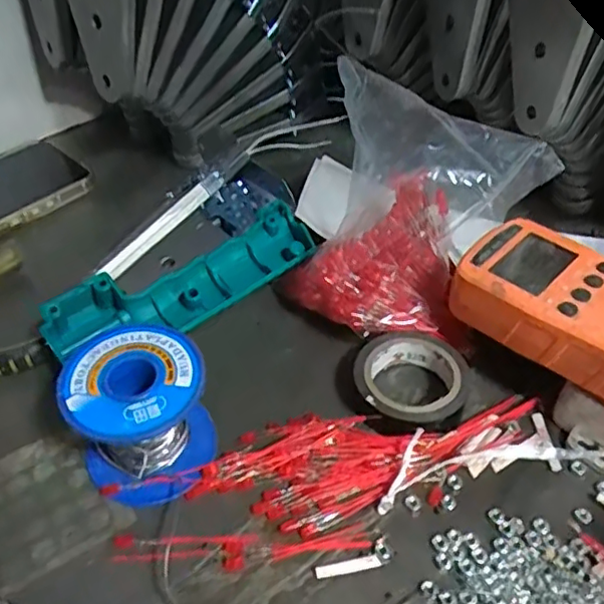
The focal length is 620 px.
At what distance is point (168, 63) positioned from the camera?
1.446 feet

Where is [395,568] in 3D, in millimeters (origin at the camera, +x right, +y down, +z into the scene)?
(42, 118, 273)

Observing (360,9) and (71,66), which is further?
(71,66)

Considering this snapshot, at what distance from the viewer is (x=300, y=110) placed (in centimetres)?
52.1

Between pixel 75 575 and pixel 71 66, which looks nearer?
pixel 75 575

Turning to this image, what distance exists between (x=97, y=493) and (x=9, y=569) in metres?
0.048

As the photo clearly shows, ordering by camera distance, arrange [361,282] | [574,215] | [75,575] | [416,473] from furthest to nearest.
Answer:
1. [574,215]
2. [361,282]
3. [416,473]
4. [75,575]

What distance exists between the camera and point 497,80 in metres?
0.439

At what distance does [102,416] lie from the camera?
0.860 ft

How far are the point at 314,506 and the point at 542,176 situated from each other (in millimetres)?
220

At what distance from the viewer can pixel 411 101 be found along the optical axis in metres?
0.351

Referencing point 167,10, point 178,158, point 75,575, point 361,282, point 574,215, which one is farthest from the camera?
point 178,158

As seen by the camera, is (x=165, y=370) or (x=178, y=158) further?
(x=178, y=158)

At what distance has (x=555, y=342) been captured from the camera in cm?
29.7

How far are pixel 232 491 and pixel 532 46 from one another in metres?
0.311

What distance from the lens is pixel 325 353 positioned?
371 millimetres

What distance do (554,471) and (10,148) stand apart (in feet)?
1.480

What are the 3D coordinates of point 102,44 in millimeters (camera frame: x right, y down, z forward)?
(-133, -172, 413)

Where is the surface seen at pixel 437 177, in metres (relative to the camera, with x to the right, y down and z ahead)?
(0.074, -0.068, 0.333)

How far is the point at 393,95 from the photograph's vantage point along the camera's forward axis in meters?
0.347

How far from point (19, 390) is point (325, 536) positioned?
7.40 inches

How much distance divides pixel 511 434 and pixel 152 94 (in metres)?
0.333

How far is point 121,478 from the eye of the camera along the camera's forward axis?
30.1 centimetres
